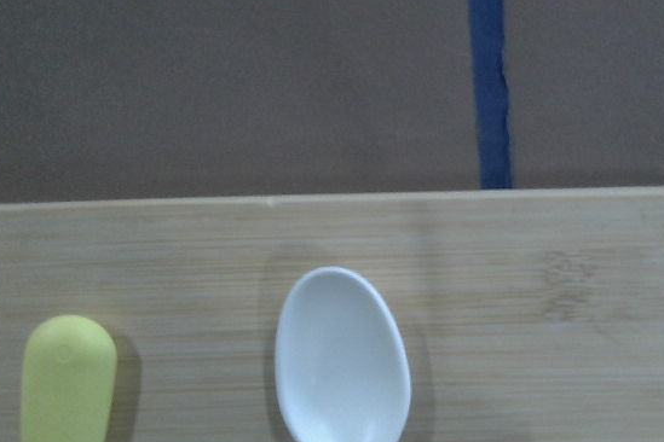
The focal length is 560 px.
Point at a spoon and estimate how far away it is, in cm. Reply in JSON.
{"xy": [342, 384], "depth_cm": 14.1}
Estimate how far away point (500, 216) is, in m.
0.146
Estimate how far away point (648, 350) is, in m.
0.150
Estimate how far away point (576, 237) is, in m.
0.147
